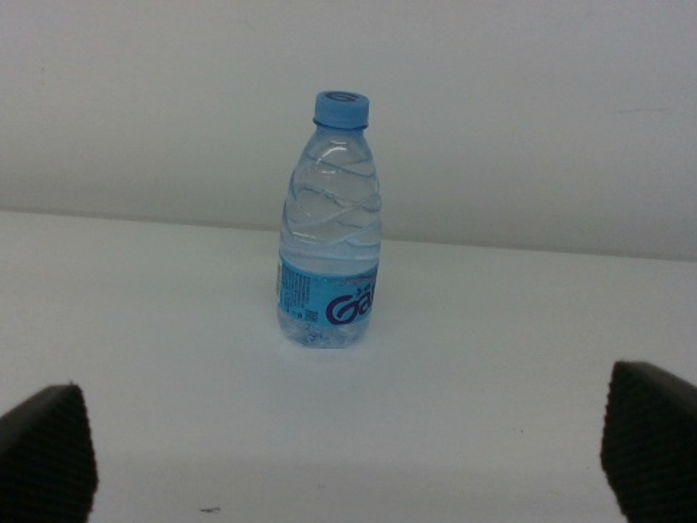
Roughly how far is point (360, 167) from point (111, 192) in the actual scene? Report lengths in millimetres.
Answer:
I get 336 millimeters.
Find which of point (657, 22) and point (234, 423) lies farther from the camera.
Answer:
Point (657, 22), by depth.
Say how far point (234, 423) is from point (657, 22). Report lengths in millimetres.
Answer:
The distance is about 485 millimeters.
Find the distance between point (606, 337) and the camera. Report lengths in millimetres.
Answer:
Somewhere near 513 millimeters.
Compute the depth of point (111, 192) in camera coordinates. Report lengths in millimetres.
Answer:
That's 625 millimeters.
